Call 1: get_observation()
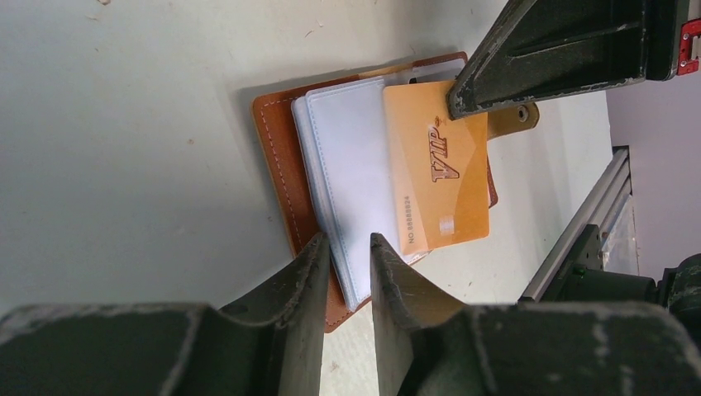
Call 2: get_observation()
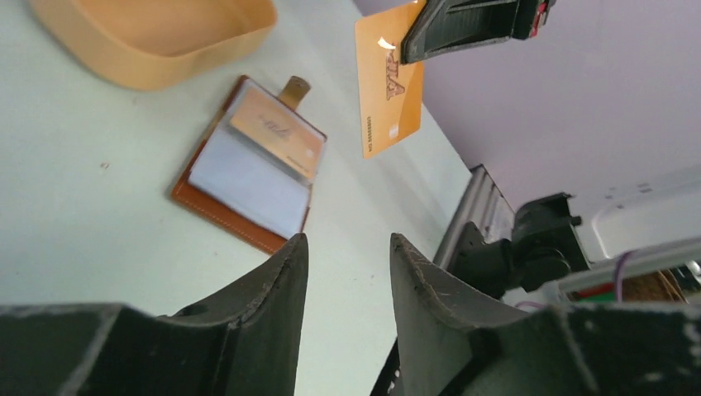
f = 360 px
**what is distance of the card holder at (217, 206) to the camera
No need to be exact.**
25 centimetres

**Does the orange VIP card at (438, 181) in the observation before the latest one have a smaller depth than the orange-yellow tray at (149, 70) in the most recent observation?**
yep

